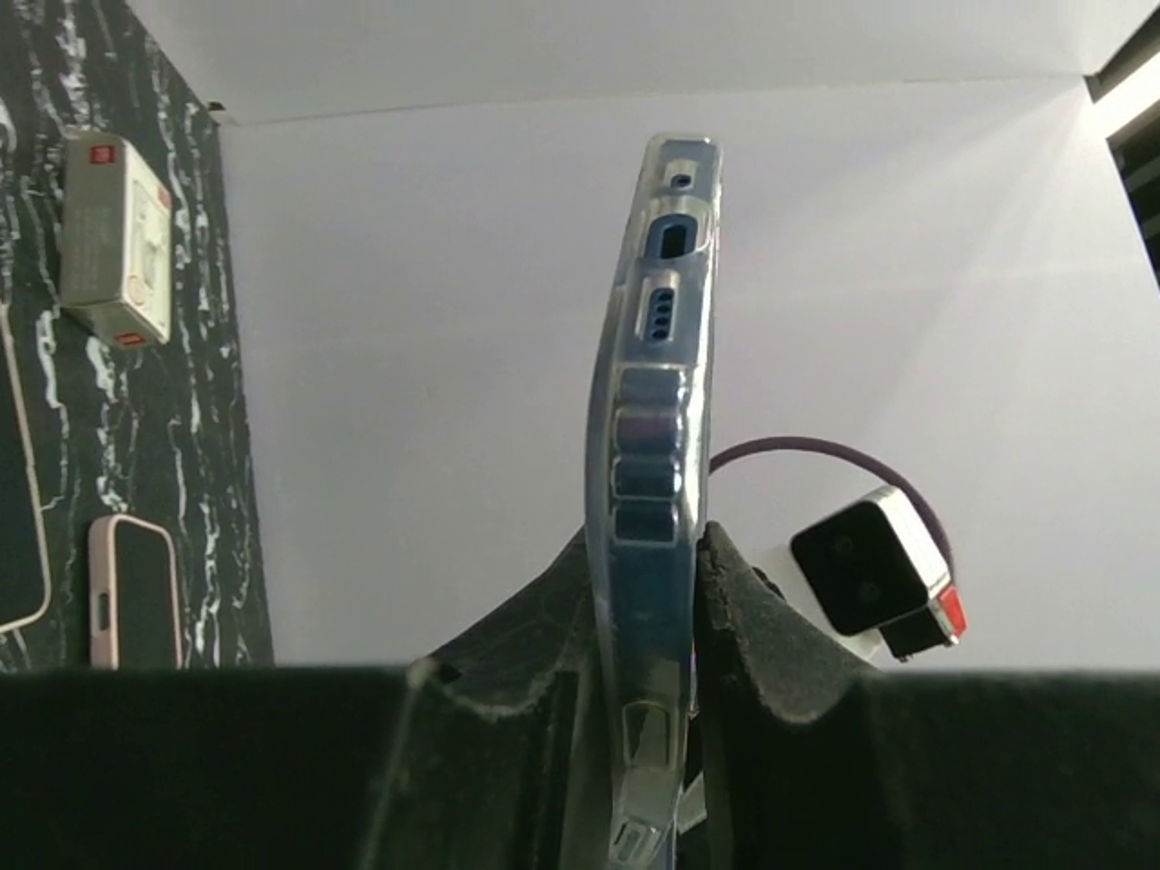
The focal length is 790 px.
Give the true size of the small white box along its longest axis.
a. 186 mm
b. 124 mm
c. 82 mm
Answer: b
